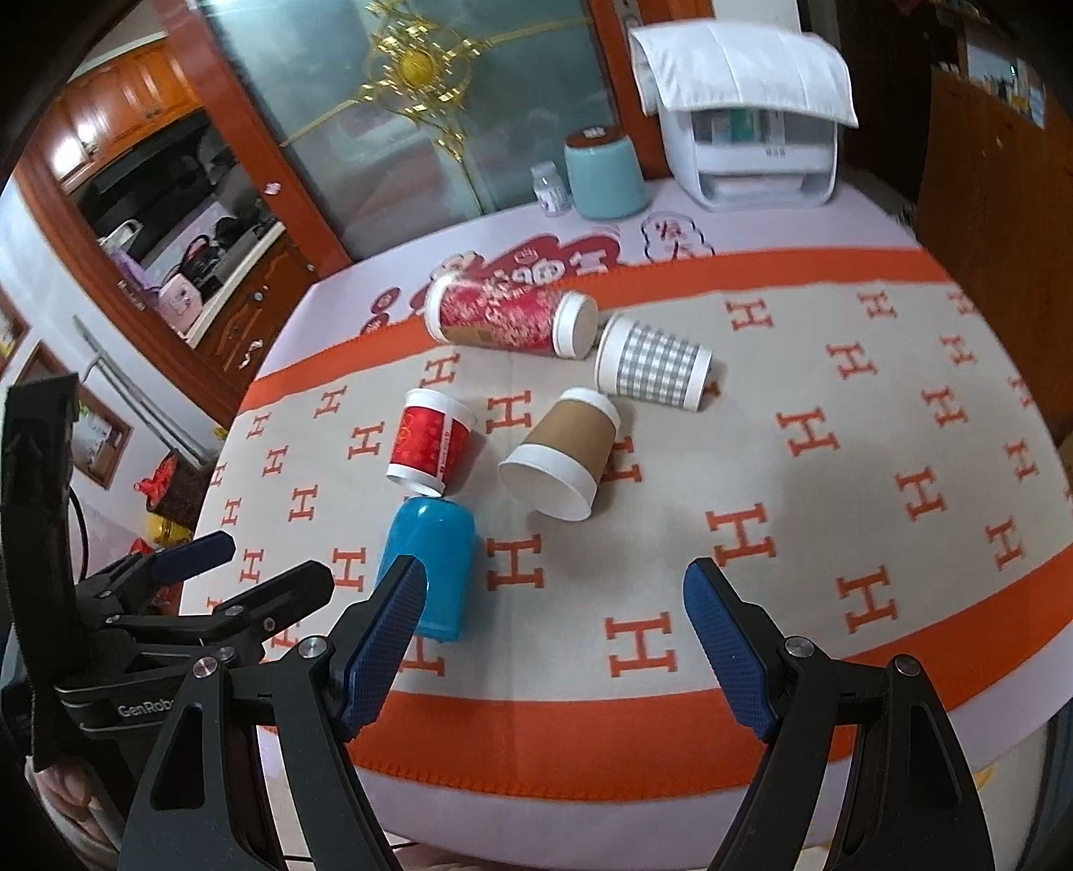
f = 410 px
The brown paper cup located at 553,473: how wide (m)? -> 0.062 m
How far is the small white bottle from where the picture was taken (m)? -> 0.569 m
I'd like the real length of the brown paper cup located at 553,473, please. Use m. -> 0.104 m
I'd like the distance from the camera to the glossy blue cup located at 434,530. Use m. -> 0.297 m
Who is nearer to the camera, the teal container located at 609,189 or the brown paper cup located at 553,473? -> the brown paper cup
